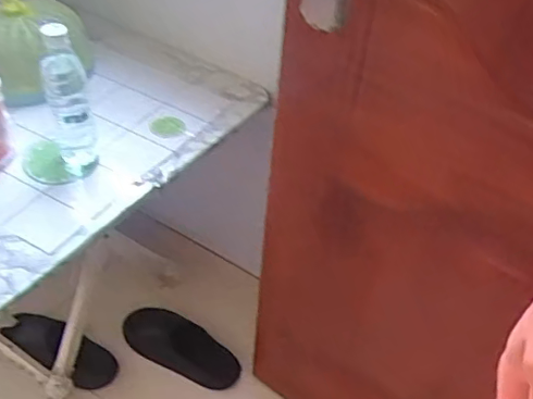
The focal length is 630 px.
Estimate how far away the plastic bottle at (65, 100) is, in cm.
94.2
